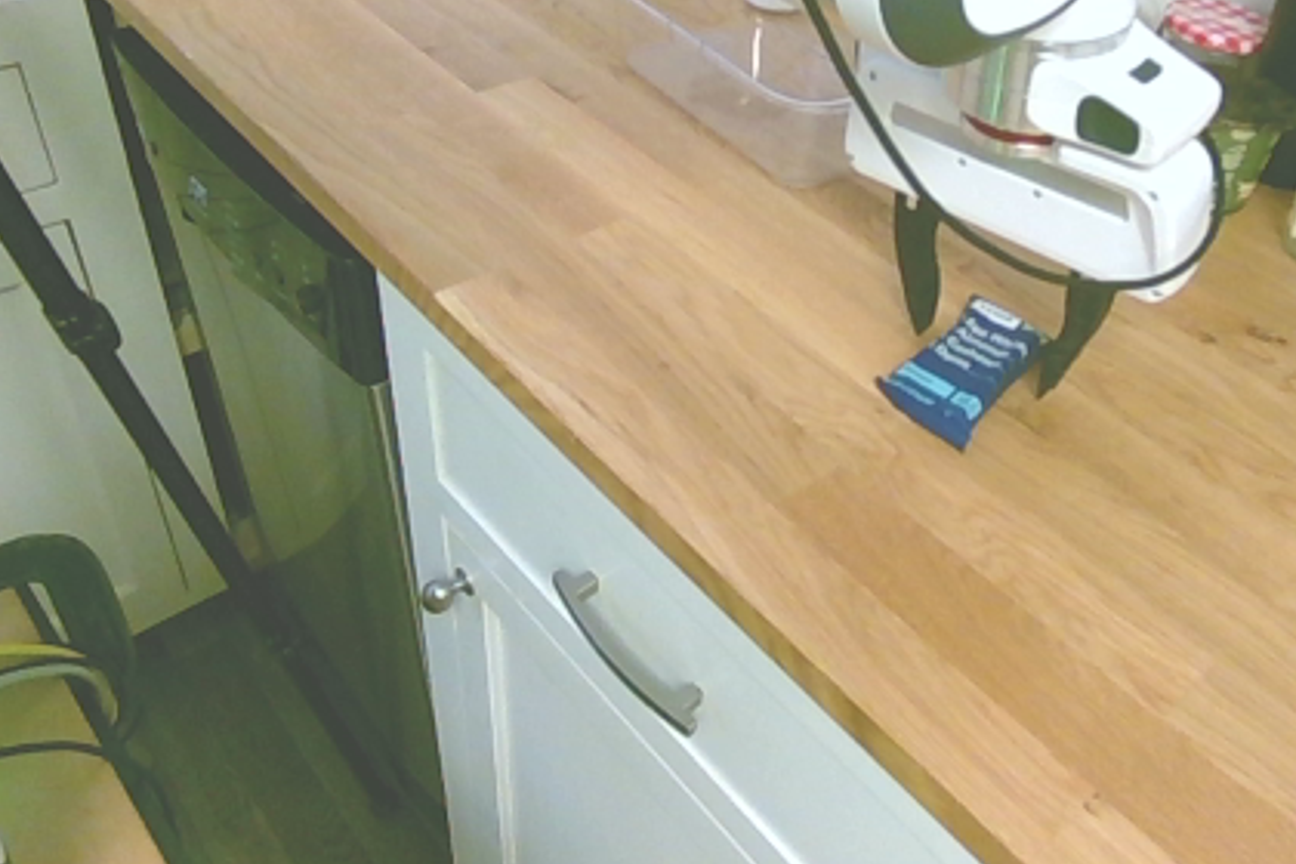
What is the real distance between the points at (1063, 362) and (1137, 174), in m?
0.137
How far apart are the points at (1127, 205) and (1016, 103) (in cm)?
7.4
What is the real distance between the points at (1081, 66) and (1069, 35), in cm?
1.7
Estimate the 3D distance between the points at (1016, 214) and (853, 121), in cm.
10.8
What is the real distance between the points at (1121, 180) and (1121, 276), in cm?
5.3
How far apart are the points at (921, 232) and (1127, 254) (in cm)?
13.1
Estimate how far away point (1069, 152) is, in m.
0.559
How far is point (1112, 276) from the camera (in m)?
0.589
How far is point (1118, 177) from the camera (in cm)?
55.3
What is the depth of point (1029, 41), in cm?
53.2
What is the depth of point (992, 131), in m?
0.580
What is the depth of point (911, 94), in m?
0.620
